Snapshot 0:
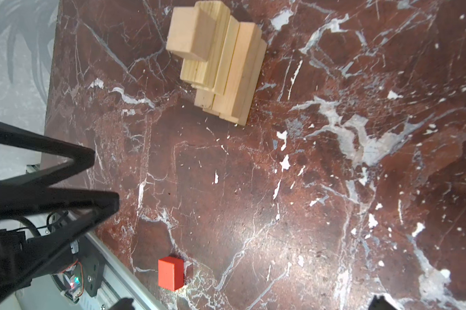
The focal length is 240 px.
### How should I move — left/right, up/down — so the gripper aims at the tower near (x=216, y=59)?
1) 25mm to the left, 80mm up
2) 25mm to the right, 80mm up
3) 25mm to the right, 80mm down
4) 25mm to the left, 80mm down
1

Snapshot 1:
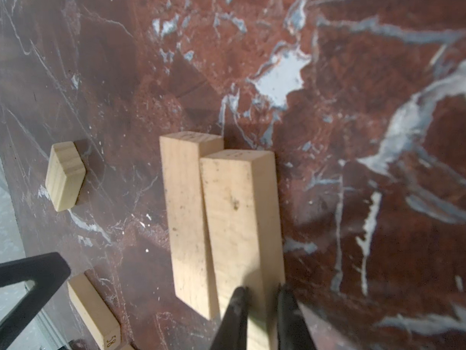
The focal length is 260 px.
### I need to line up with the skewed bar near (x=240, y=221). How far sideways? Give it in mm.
6mm to the left.

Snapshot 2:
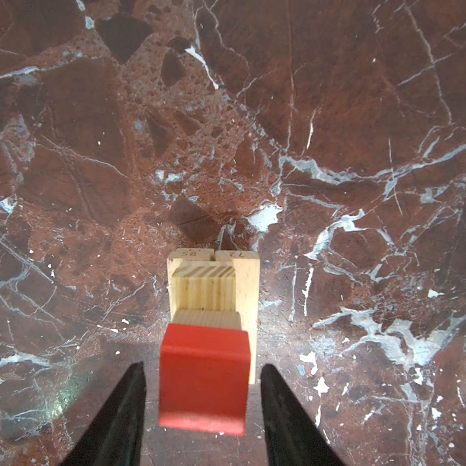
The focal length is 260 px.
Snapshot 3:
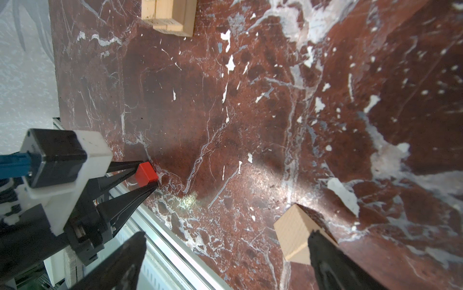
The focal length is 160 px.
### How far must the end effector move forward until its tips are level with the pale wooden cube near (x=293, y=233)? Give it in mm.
21mm.

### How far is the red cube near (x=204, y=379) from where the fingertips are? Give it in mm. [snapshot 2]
8mm.

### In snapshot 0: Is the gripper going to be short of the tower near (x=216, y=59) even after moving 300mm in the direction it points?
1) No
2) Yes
1

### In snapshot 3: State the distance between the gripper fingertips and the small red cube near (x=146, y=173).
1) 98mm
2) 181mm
2

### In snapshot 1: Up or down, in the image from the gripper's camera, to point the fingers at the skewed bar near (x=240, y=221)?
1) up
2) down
1

